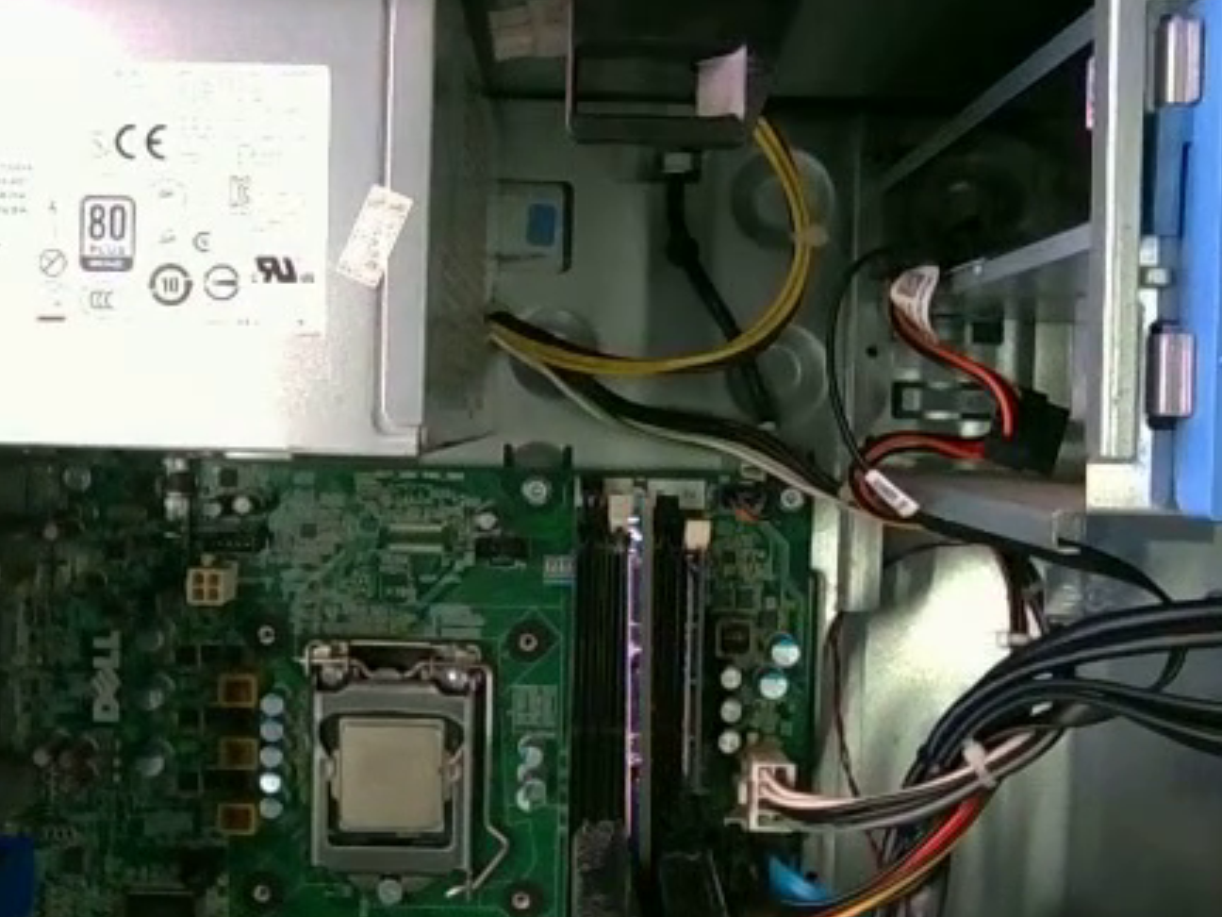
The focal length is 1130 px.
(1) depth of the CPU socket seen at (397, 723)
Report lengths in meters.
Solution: 0.316 meters.
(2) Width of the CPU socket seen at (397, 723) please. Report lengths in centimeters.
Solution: 4.5 centimeters.
